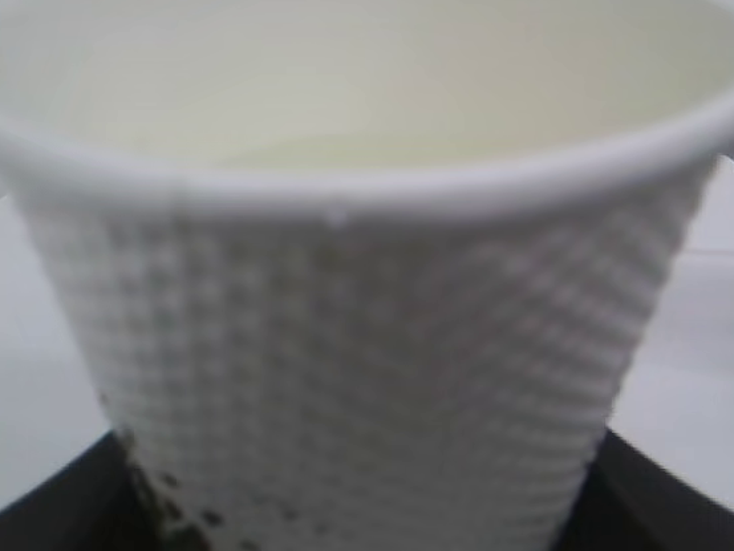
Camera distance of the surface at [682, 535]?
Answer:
Roughly 70 mm from the viewpoint.
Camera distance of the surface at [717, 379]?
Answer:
Roughly 325 mm from the viewpoint.
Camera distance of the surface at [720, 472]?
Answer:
Roughly 280 mm from the viewpoint.
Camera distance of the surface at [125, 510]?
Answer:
Roughly 79 mm from the viewpoint.
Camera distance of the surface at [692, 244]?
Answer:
Roughly 422 mm from the viewpoint.
